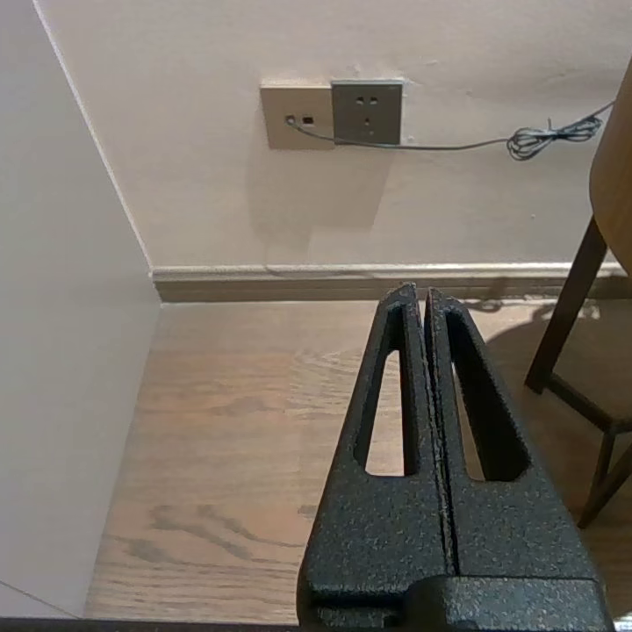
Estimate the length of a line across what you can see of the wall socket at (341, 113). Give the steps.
Real span ≈ 18.9 cm
Endpoints: (265, 119), (401, 110)
Span in the image = √((401 - 265)² + (119 - 110)²) = 136 px
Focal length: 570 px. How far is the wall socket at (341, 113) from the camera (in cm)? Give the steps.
Distance = focal length × real span / span in the image = 570 × 18.9 / 136 = 79.2 cm
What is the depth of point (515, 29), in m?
0.688
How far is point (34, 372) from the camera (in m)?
0.648
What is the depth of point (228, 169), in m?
0.871
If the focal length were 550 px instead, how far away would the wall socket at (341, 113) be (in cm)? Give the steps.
Distance = focal length × real span / span in the image = 550 × 18.9 / 136 = 76.4 cm
